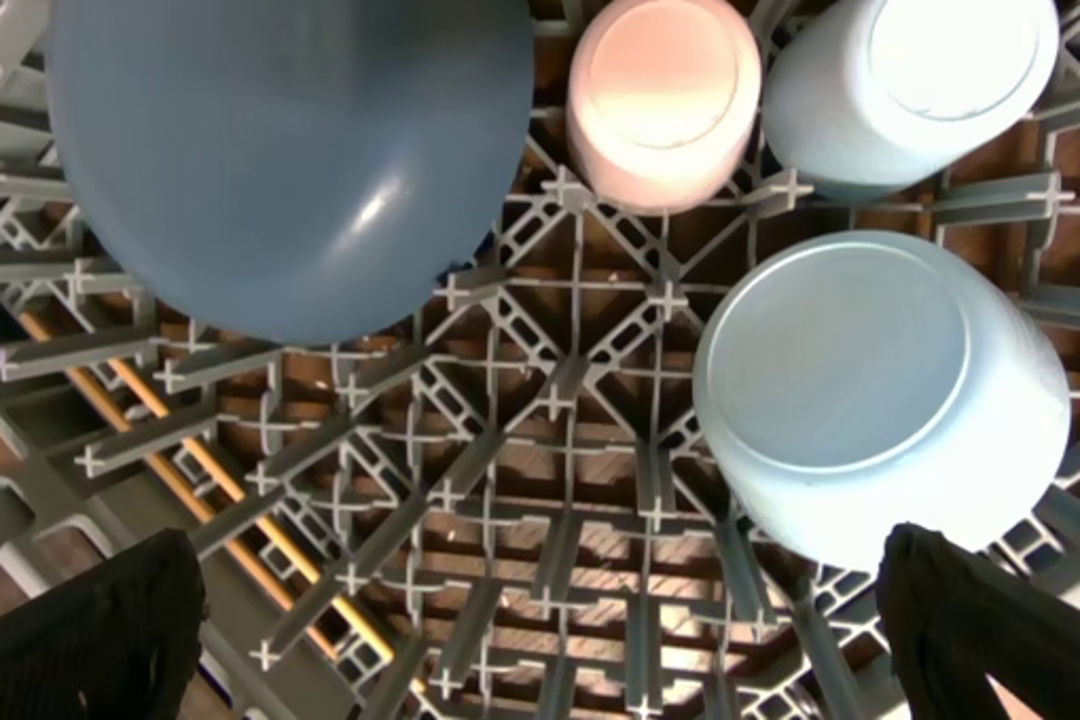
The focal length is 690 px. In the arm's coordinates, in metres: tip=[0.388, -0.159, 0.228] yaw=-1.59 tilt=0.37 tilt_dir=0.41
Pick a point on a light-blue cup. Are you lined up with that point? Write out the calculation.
Light-blue cup: pixel (913, 64)
Spot straight below the gripper: (606, 368)
Offset right in the image ≈ 0.090 m
Offset up in the image ≈ 0.103 m
Image right, in the arm's axes = (cos(yaw), sin(yaw)) = (cos(-1.59), sin(-1.59)) = (-0.019, -1.000)
Image up, in the arm's axes = (-sin(yaw), cos(yaw)) = (1.000, -0.019)
Move = offset right × image right + offset up × image up = 0.090 × (-0.019, -1.000) + 0.103 × (1.000, -0.019) = (0.101, -0.092) m
Goal = tip + move = (0.388, -0.159) + (0.101, -0.092) = (0.489, -0.251) m
Length of the move = √(0.101² + (-0.092)²) = 0.137 m
Lined up (within 0.02 m)? 0.137 ≥ 0.02, so no
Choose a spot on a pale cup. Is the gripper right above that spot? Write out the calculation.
Pale cup: pixel (659, 73)
Spot straight below the gripper: (606, 368)
Offset right in the image ≈ 0.019 m
Offset up in the image ≈ 0.103 m
Image right, in the arm's axes = (cos(yaw), sin(yaw)) = (cos(-1.59), sin(-1.59)) = (-0.019, -1.000)
Image up, in the arm's axes = (-sin(yaw), cos(yaw)) = (1.000, -0.019)
Move = offset right × image right + offset up × image up = 0.019 × (-0.019, -1.000) + 0.103 × (1.000, -0.019) = (0.103, -0.021) m
Goal = tip + move = (0.388, -0.159) + (0.103, -0.021) = (0.491, -0.180) m
Length of the move = √(0.103² + (-0.021)²) = 0.105 m
Lined up (within 0.02 m)? 0.105 ≥ 0.02, so no
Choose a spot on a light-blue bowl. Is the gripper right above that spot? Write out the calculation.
Light-blue bowl: pixel (882, 390)
Spot straight below the gripper: (606, 368)
Offset right in the image ≈ 0.086 m
Offset up in the image ≈ 0.009 m (as if seen from straight overhead; perspective puts the point's pixel below the landing spot)
Image right, in the arm's axes = (cos(yaw), sin(yaw)) = (cos(-1.59), sin(-1.59)) = (-0.019, -1.000)
Image up, in the arm's axes = (-sin(yaw), cos(yaw)) = (1.000, -0.019)
Move = offset right × image right + offset up × image up = 0.086 × (-0.019, -1.000) + 0.009 × (1.000, -0.019) = (0.007, -0.086) m
Goal = tip + move = (0.388, -0.159) + (0.007, -0.086) = (0.395, -0.245) m
Length of the move = √(0.007² + (-0.086)²) = 0.086 m
Lined up (within 0.02 m)? 0.086 ≥ 0.02, so no
